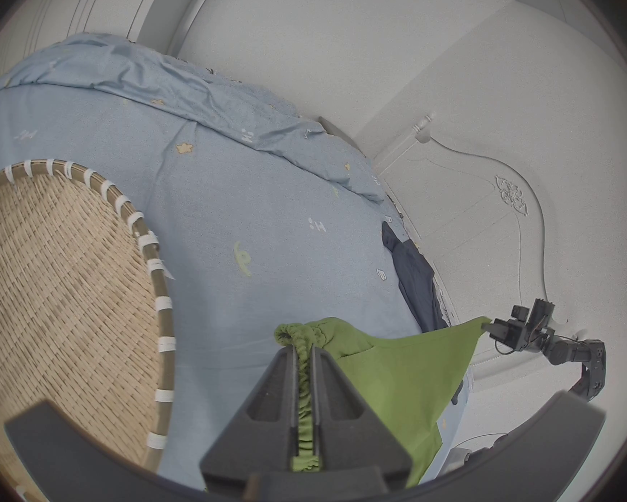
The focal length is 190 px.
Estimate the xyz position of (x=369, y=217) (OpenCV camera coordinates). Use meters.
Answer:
(0.201, -0.119, 0.657)

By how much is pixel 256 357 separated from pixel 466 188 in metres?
1.10

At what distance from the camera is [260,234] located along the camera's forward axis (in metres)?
0.29

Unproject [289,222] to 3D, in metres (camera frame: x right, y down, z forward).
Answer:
(-0.045, -0.055, 0.349)

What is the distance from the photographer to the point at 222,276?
0.21 metres

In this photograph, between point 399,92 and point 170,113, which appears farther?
point 399,92

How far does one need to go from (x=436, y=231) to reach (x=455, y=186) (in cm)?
26.0

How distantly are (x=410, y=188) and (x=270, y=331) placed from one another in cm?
112.0

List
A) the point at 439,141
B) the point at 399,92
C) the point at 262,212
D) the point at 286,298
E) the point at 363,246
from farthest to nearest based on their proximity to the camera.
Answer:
the point at 399,92 > the point at 439,141 > the point at 363,246 > the point at 262,212 > the point at 286,298

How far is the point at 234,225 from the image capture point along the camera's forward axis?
0.26 meters

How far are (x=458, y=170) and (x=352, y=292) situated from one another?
3.125 ft

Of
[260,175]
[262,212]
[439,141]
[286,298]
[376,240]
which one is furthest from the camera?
[439,141]

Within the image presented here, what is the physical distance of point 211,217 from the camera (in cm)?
23.9

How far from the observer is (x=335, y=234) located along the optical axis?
436mm

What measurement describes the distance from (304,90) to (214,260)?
58.54 inches

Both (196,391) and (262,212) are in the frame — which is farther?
(262,212)

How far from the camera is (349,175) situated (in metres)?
0.63

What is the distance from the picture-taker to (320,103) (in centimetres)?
122.6

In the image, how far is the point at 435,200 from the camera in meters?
0.89

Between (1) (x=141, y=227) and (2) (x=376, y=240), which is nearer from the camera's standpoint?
(1) (x=141, y=227)

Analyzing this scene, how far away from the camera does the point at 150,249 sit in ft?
0.34

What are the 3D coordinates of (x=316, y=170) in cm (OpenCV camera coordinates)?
(1.1, -24.7, 54.7)

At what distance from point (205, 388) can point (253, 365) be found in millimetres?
57
